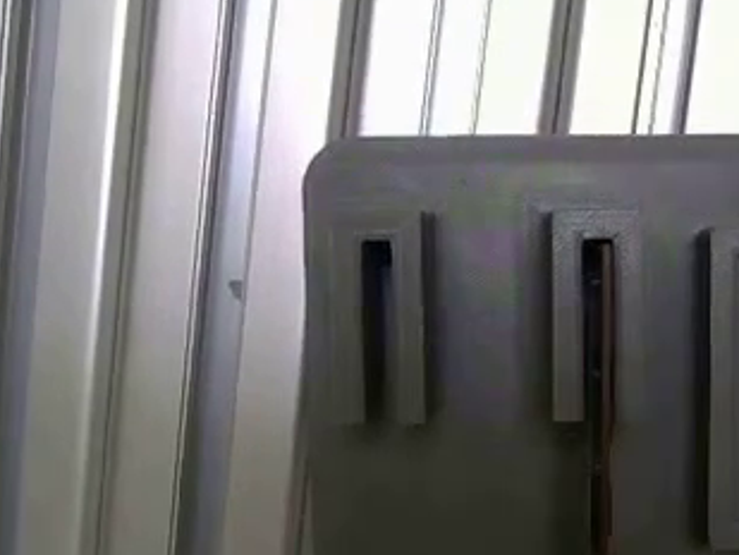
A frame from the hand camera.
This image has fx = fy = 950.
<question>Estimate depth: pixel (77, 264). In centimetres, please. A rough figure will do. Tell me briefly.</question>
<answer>Looking through the camera, pixel (77, 264) is about 19 cm away.</answer>
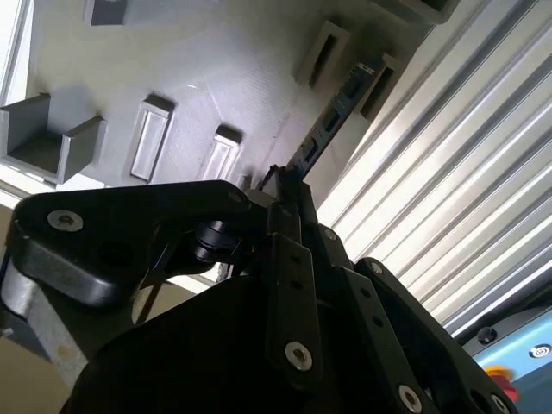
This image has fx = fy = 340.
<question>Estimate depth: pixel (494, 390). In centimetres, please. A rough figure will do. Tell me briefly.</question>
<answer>Looking through the camera, pixel (494, 390) is about 8 cm away.</answer>
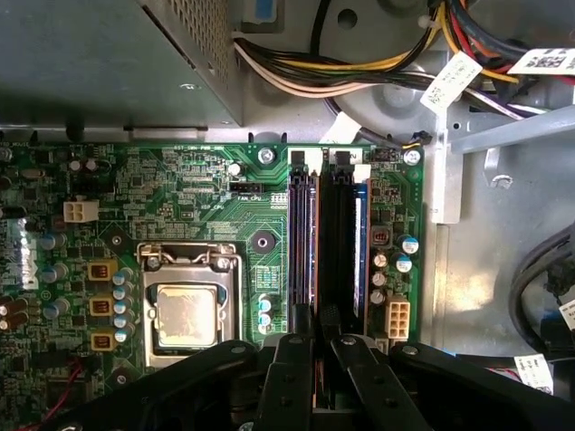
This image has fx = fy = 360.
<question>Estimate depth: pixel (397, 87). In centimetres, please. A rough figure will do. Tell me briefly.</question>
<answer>Looking through the camera, pixel (397, 87) is about 19 cm away.</answer>
